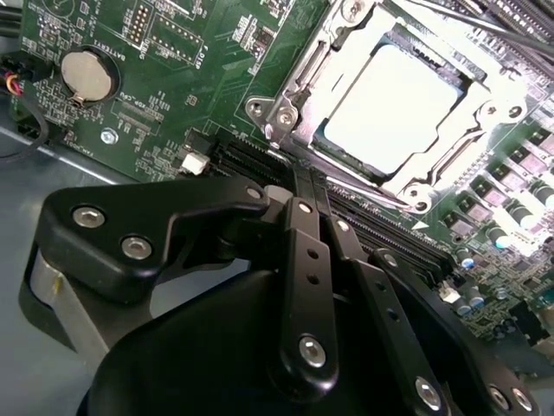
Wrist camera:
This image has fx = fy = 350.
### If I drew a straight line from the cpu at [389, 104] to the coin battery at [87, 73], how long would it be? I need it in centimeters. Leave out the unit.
12.2

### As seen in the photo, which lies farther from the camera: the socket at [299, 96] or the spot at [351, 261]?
socket at [299, 96]

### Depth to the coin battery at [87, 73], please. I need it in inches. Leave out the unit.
5.4

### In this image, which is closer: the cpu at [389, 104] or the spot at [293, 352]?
spot at [293, 352]

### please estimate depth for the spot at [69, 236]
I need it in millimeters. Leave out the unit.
66

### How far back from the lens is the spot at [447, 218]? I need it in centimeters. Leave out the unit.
17.2

